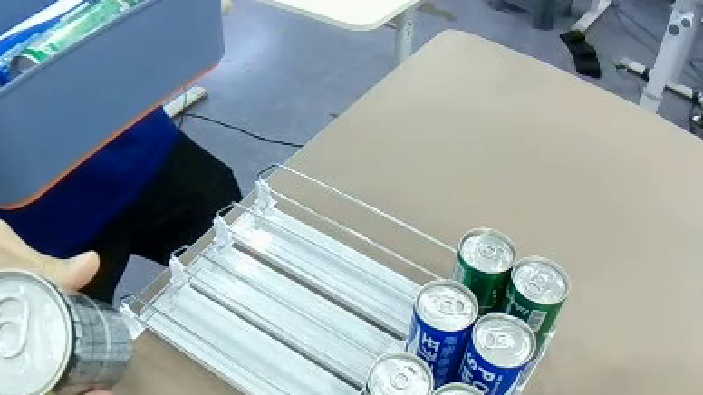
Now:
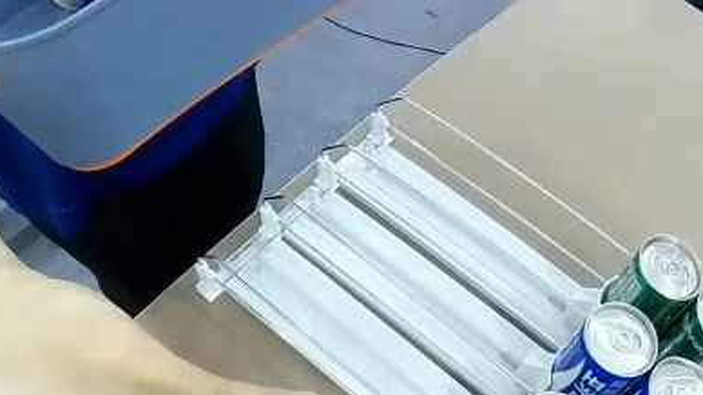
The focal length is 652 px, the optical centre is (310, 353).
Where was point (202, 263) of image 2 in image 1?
[124, 306]
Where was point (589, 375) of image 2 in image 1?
[426, 338]
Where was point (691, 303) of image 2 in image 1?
[507, 274]
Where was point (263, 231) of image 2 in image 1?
[174, 281]
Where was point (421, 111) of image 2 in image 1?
[295, 174]
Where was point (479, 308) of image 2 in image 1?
[352, 321]
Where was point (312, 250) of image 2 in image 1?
[214, 292]
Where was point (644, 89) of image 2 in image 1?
[491, 136]
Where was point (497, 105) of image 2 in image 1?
[362, 166]
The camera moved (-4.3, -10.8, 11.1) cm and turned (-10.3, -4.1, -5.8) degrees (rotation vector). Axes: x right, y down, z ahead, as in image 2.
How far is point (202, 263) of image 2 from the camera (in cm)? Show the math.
Match in image 1: (124, 306)
Lens distortion: small
Corrected for the turn = (124, 306) rotated by (10.3, 4.1, 5.8) degrees = (180, 171)
Disparity in y = 171 - 263 = -92 px
Pixels from centre = 171 - 353 = -182 px
Depth = (focal length × move down - pixels from centre × move ahead) / disparity = (652 × (-10.8) - (-182) × 11.1) / (-92) = (-7041.6 - (-2020.2)) / (-92) = -5021.4 / (-92) = 54.6 cm
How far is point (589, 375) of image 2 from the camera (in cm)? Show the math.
Match in image 1: (426, 338)
Lens distortion: too large to triangulate
Depth by eye ≈ 39.3 cm
